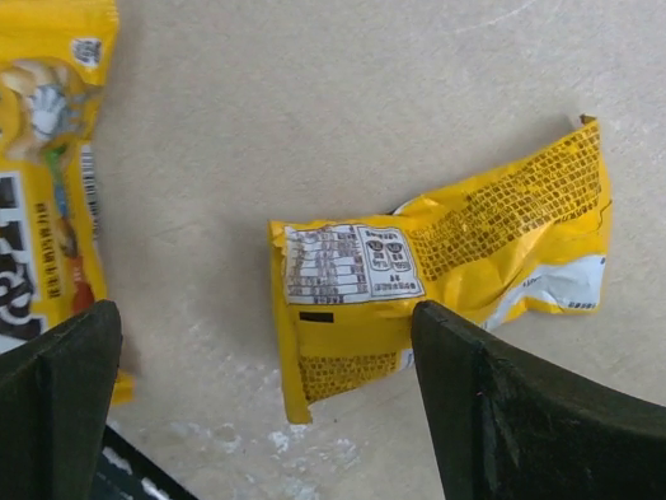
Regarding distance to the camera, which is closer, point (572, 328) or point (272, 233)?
point (272, 233)

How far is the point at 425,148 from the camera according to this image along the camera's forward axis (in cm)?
18.3

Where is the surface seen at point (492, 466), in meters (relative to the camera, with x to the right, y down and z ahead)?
(0.028, 0.038, 0.099)

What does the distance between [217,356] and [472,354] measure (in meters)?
0.106

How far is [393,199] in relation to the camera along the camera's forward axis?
0.185m

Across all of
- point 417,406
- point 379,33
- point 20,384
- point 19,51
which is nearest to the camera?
point 20,384

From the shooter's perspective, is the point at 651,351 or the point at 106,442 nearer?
the point at 106,442

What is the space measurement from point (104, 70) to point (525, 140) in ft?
0.437

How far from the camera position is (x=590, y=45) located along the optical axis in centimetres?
18.3

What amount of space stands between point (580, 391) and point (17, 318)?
0.452 feet

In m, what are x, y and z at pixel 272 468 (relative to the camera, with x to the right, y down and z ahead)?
(-0.023, 0.081, 0.202)

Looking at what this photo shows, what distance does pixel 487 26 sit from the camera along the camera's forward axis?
0.581 ft

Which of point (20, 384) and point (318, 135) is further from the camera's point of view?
point (318, 135)

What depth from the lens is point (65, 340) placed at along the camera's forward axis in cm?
10.6

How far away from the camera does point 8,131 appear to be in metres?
0.133

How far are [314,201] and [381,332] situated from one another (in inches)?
1.95

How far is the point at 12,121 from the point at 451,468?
13.4 cm

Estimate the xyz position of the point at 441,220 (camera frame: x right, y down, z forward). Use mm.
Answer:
(33, -9, 177)

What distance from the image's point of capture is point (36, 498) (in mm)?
89

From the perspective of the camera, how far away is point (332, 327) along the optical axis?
6.17 inches

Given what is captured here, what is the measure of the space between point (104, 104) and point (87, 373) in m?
0.090

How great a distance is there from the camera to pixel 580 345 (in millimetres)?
207

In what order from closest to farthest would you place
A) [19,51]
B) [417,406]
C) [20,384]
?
[20,384] → [19,51] → [417,406]
